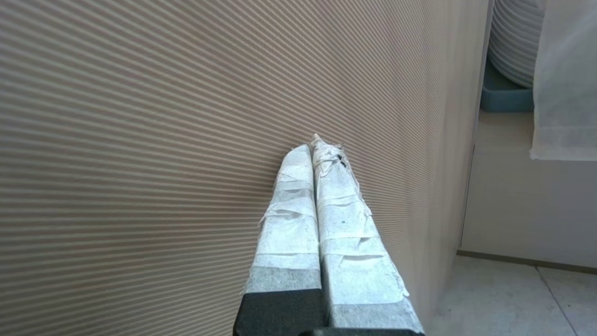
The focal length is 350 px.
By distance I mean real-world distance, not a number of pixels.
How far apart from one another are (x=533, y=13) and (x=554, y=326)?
61.5 cm

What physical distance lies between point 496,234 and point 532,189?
0.171m

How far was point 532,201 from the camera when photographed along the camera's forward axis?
1.951 feet

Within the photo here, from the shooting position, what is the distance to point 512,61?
50.3 centimetres

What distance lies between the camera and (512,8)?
1.532 ft

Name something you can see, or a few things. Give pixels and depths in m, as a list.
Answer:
- blue tray [503,98]: 0.516 m

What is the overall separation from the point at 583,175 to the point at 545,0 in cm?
26.4

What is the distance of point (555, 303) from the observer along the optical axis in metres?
0.729

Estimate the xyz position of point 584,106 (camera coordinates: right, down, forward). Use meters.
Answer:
(0.374, -0.080, 0.466)

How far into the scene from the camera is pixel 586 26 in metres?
0.413

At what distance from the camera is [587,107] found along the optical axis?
1.526 ft

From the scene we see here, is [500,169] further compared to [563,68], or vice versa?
[500,169]

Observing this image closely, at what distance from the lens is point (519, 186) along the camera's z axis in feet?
1.879

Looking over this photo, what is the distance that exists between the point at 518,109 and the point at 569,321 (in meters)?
0.487

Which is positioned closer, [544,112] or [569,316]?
[544,112]

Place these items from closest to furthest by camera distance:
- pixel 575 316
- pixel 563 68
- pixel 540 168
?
pixel 563 68 < pixel 540 168 < pixel 575 316

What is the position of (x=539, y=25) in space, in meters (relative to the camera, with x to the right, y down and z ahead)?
(0.304, -0.181, 0.449)

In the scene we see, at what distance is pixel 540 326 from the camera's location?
0.712m
